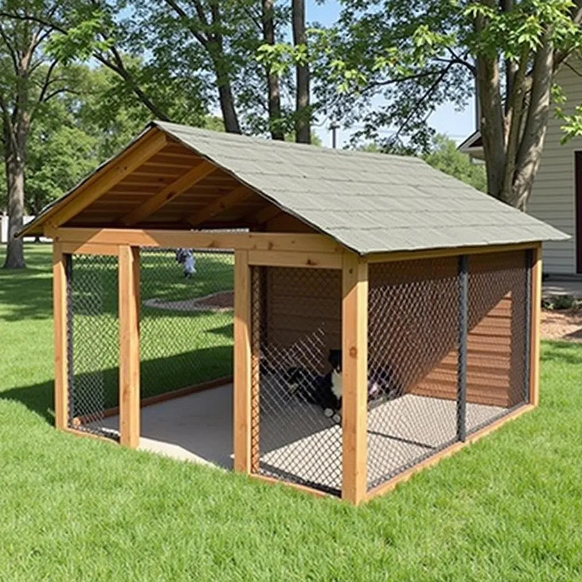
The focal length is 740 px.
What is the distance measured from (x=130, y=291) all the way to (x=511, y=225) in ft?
11.5

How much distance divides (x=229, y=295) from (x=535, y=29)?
9.22 meters

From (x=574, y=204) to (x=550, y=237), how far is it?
9125 mm

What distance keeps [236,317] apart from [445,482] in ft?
5.98

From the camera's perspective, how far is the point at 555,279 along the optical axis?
15648 millimetres

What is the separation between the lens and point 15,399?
293 inches

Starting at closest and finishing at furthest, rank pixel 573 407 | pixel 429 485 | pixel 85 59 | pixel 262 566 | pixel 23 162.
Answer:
pixel 262 566 → pixel 429 485 → pixel 573 407 → pixel 85 59 → pixel 23 162

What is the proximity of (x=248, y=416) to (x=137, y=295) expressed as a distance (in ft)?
5.00

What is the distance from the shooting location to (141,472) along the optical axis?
5238 millimetres

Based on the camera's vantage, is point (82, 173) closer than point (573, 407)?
No

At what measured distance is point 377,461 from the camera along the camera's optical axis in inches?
219

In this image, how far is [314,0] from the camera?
16609 millimetres

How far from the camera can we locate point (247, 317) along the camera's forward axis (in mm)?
5109

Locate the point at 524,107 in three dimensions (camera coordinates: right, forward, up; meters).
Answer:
(3.85, 12.12, 3.03)

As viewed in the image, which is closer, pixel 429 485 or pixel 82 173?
pixel 429 485

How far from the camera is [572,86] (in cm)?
1536

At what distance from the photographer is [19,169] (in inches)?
981

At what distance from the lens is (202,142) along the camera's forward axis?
5.06 metres

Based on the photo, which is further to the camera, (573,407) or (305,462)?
(573,407)

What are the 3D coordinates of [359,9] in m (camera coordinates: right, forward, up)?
(1.35, 14.51, 5.55)

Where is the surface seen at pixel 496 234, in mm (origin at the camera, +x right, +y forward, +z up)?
(1732, 6199, 477)

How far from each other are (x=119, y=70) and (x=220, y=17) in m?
2.50

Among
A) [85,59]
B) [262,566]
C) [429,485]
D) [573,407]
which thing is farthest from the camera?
[85,59]
